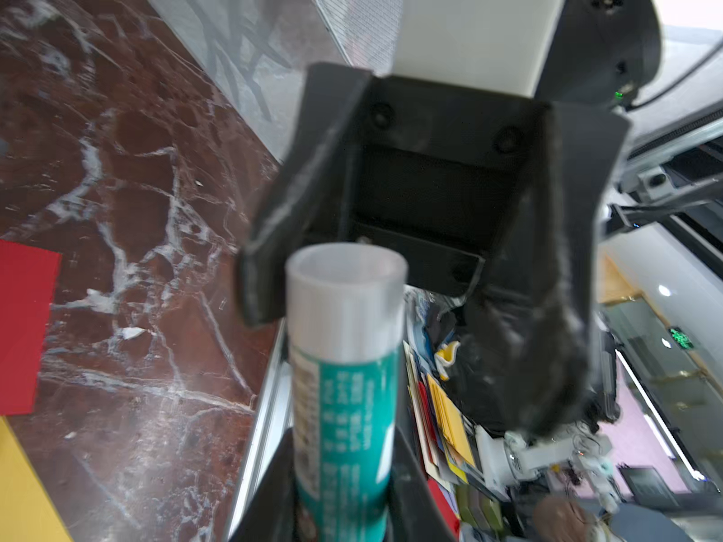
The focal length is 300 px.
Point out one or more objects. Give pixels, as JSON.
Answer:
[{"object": "glue stick", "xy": [345, 338]}]

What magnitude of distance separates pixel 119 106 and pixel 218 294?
0.723ft

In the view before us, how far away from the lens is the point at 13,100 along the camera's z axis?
0.232 metres

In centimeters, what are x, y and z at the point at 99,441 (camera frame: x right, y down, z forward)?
(-18.9, 11.5, 20.7)

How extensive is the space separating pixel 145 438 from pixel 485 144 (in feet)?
0.982

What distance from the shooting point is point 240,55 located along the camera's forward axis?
0.531 m

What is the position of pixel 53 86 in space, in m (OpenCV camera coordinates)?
(-0.285, -0.160, 0.263)

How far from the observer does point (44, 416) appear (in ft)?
0.616

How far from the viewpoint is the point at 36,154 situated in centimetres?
23.4

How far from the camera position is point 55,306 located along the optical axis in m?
0.212

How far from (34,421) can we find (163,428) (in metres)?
0.084

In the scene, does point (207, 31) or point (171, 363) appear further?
point (207, 31)

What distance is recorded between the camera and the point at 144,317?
0.865ft

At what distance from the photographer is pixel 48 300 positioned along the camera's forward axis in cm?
20.7

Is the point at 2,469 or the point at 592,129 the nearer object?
the point at 592,129

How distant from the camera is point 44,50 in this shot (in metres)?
0.266

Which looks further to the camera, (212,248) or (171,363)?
(212,248)

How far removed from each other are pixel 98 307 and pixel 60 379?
5.5 centimetres
